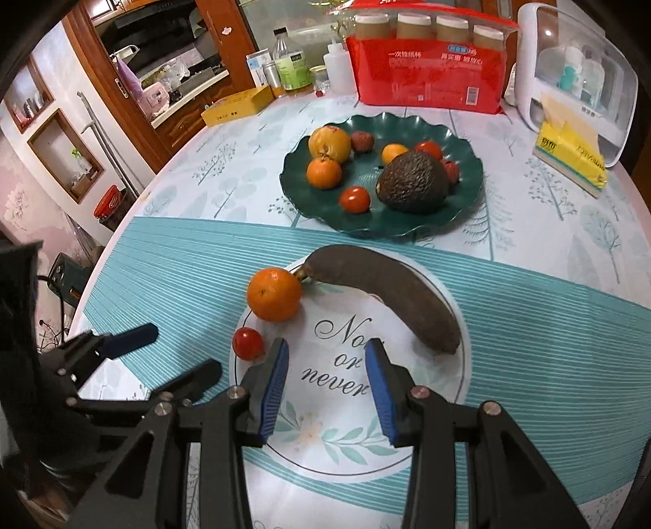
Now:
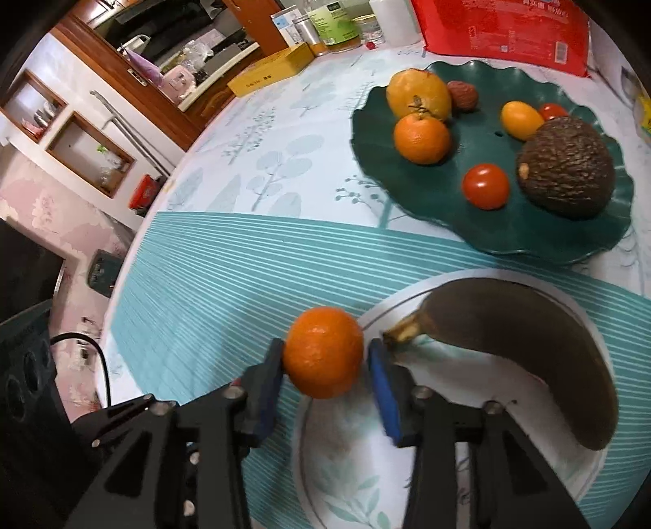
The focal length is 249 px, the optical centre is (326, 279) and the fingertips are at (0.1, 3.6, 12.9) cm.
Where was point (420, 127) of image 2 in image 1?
[321, 167]
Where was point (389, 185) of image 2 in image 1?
[298, 202]
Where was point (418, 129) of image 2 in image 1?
[320, 168]
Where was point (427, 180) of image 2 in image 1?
[325, 198]
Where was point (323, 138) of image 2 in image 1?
[266, 170]
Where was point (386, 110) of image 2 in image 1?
[308, 153]
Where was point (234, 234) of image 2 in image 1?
[199, 232]
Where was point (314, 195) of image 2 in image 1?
[255, 208]
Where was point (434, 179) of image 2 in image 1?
[330, 197]
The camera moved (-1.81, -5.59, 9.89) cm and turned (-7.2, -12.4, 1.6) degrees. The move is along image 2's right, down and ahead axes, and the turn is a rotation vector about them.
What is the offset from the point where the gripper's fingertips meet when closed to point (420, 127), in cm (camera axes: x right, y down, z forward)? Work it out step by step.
In image 1: (321, 167)
Lens distortion: too large to triangulate
Depth ~ 13.2 cm
Right of the camera ~ 6.1 cm
Down from the camera ~ -9.9 cm
Offset = (right, down, depth) - fingertips = (6.1, -9.9, 13.2) - (0.1, 3.6, 12.9) = (6.0, -13.5, 0.3) cm
Between the fingers? no
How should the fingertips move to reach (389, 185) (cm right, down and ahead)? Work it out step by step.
In image 1: (298, 202)
Lens distortion: too large to triangulate
Depth ~ 13.7 cm
Right of the camera ~ 3.7 cm
Down from the camera ~ -5.6 cm
Offset = (right, down, depth) - fingertips = (3.7, -5.6, 13.7) - (0.1, 3.6, 12.9) = (3.6, -9.2, 0.8) cm
Between the fingers? no
